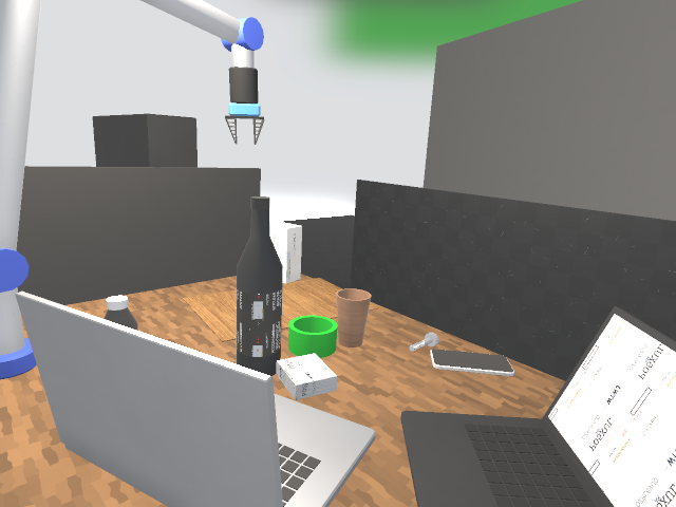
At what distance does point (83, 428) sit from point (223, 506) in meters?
0.208

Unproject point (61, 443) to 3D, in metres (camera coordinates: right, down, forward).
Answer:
(-0.354, 0.243, 0.558)

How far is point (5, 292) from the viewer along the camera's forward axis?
0.683m

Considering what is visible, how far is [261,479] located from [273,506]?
2.8cm

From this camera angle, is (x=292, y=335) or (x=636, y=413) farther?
(x=292, y=335)

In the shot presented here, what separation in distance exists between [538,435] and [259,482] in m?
0.420

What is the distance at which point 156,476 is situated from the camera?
0.458 meters

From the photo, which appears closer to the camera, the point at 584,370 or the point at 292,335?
the point at 584,370

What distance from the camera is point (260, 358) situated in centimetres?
72.7

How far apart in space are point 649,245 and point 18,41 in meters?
1.198

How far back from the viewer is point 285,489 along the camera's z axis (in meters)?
0.486

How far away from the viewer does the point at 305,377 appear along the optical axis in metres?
0.694

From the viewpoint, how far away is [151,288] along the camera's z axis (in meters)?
1.303

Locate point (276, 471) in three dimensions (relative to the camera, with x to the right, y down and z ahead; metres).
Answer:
(-0.051, 0.181, 0.362)

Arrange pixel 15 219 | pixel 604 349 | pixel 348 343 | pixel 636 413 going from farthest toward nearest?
1. pixel 348 343
2. pixel 15 219
3. pixel 604 349
4. pixel 636 413

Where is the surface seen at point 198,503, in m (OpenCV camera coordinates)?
(-0.140, 0.250, 0.435)

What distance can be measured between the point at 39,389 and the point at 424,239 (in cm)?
103.2

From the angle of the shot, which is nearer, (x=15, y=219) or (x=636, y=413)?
(x=636, y=413)

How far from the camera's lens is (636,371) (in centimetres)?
52.3

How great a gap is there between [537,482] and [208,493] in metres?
0.376

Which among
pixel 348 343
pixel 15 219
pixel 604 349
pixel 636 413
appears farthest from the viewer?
pixel 348 343

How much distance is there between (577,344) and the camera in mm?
1054

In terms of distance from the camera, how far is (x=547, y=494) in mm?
499
